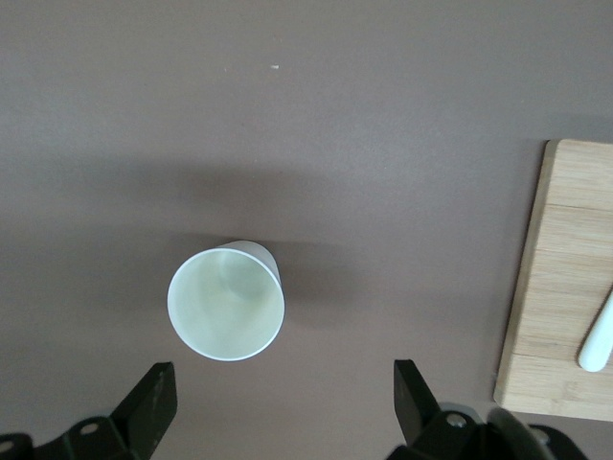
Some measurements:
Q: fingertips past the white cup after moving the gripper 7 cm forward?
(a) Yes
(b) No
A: (b) No
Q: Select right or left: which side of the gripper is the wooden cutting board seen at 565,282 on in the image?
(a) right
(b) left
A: (a) right
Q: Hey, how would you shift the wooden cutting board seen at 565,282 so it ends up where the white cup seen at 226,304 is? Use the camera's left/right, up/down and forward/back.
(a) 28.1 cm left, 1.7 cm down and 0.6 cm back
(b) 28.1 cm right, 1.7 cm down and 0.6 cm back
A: (a) 28.1 cm left, 1.7 cm down and 0.6 cm back
